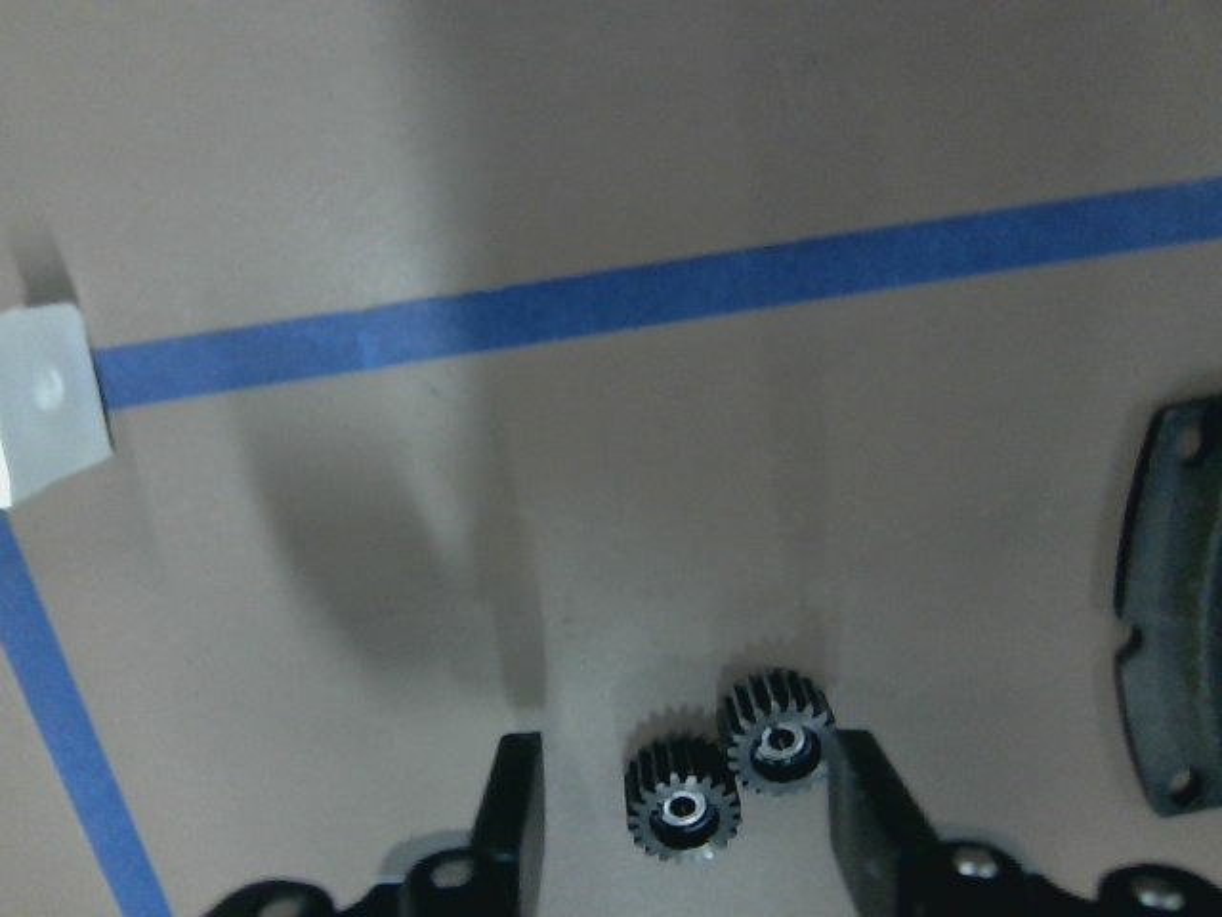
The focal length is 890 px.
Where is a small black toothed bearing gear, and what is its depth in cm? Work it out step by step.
Location: (680, 793)
Opposite edges: (678, 735), (686, 857)
Size in pixels = √((686 − 678)² + (857 − 735)²) = 122 px
True size ≈ 2.3 cm
Depth = focal length × true size ÷ size in pixels = 890 × 2.3 ÷ 122 = 16.8 cm
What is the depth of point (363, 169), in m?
0.134
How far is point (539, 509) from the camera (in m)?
0.154
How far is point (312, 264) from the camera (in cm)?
13.8
